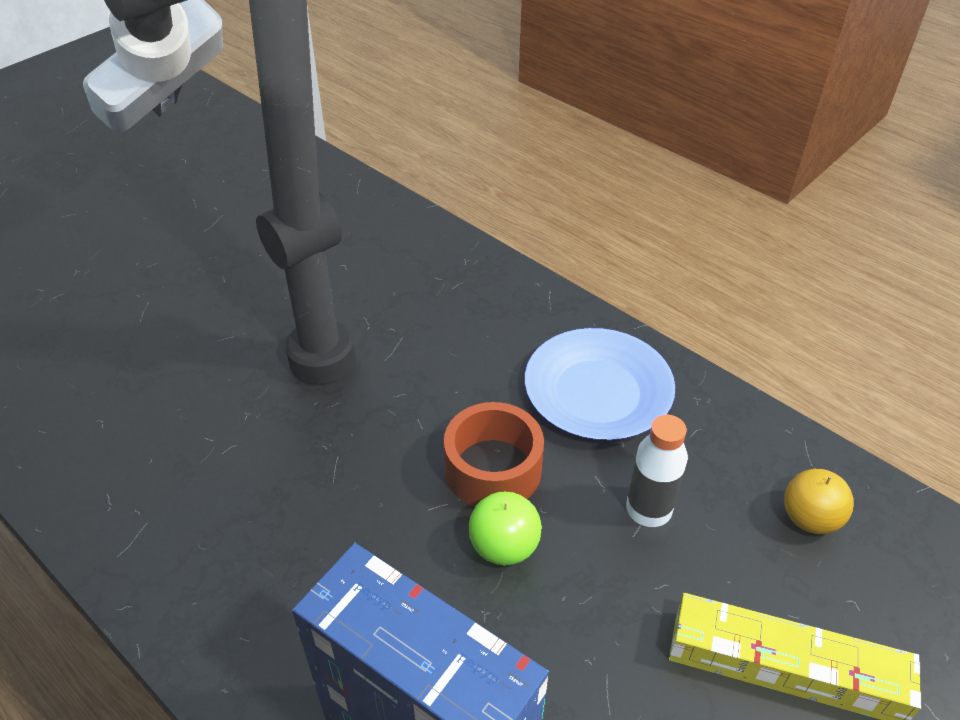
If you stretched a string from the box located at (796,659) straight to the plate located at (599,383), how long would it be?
About 13.9 inches.
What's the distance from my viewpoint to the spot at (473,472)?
Somewhere near 32.9 inches.
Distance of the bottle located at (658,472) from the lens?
31.1 inches from the camera.
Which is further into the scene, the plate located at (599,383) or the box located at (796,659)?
The farther one is the plate.
